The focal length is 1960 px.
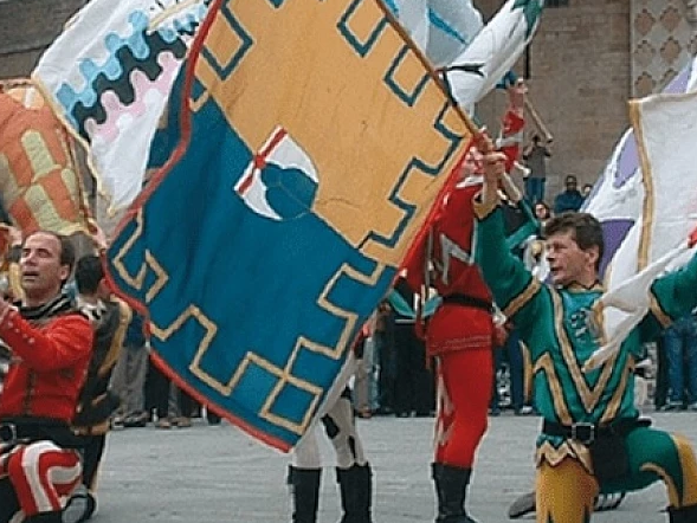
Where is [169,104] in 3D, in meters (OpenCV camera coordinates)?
(-0.57, -0.50, 6.25)

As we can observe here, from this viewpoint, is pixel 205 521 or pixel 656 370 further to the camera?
pixel 656 370

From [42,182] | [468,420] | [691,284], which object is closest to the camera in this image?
[691,284]

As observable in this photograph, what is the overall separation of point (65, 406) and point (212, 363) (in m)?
0.76

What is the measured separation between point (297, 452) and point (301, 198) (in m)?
1.68

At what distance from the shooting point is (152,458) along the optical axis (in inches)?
526

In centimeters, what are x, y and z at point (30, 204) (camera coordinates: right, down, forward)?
(-145, -26, 901)

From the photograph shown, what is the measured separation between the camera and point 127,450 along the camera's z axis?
1427cm

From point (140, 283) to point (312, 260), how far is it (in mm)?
540

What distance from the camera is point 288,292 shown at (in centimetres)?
616

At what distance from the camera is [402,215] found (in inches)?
243

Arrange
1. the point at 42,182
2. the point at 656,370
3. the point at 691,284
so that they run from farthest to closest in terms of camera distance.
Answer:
the point at 656,370 → the point at 42,182 → the point at 691,284

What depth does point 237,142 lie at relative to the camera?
6198 mm

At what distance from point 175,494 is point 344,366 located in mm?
4618

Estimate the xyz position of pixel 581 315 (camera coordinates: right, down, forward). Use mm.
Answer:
(711, 165, 5975)

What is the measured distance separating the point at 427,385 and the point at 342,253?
11713 mm

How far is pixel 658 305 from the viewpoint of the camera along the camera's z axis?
5.89 metres

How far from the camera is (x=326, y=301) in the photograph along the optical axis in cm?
616

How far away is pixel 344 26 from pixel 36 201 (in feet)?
10.4

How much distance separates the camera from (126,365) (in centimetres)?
1777

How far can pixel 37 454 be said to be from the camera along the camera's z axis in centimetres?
625

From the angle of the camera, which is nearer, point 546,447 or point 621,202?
point 546,447

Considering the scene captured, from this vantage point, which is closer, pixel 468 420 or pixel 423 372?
pixel 468 420
